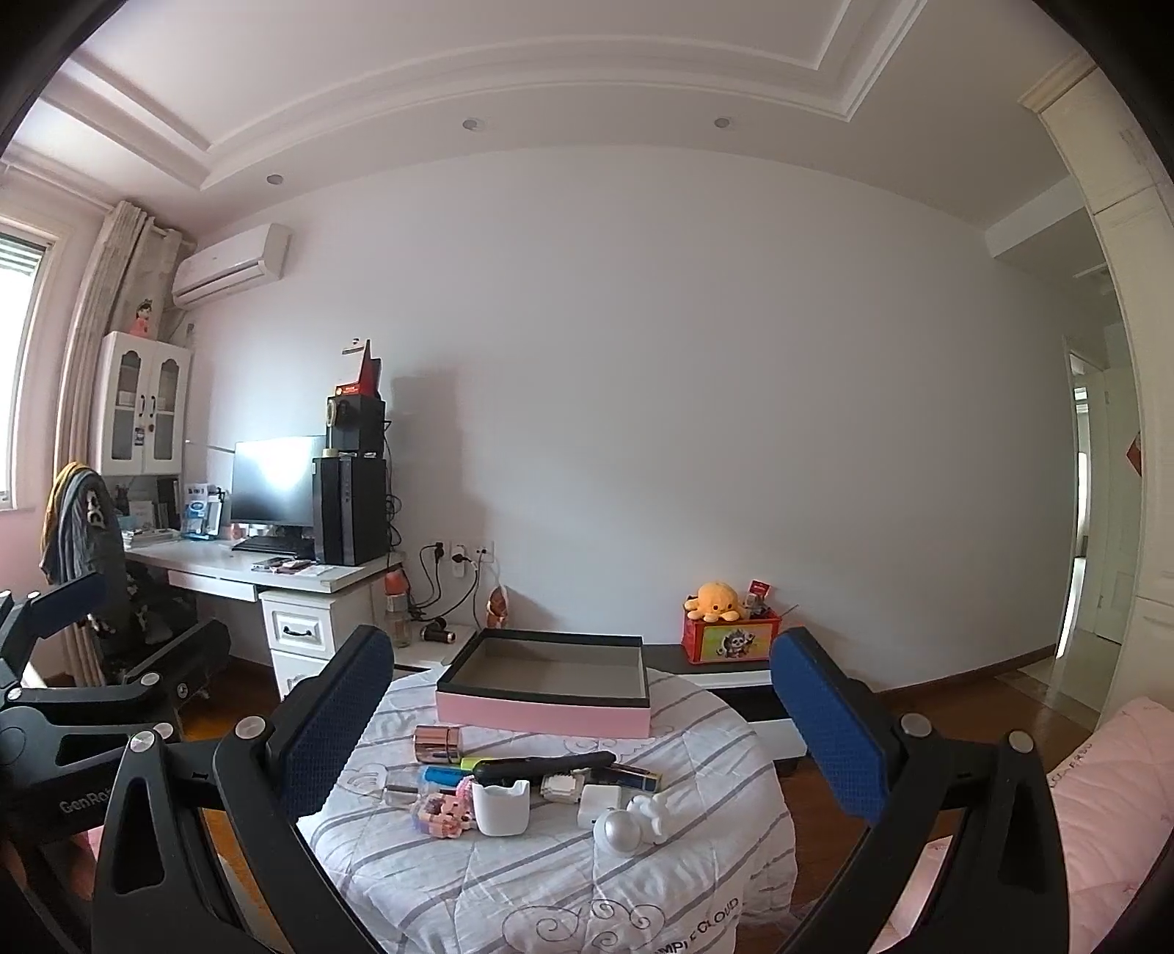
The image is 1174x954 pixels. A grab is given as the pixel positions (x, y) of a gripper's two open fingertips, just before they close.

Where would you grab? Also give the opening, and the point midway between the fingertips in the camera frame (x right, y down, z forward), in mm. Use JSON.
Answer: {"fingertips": [[412, 748], [467, 749]], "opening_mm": 65, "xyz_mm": [-162, 289, 456]}

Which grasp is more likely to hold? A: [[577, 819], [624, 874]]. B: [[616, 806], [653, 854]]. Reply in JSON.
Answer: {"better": "B", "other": "slips"}

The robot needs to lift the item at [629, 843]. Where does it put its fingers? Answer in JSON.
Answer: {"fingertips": [[599, 809], [655, 859]]}

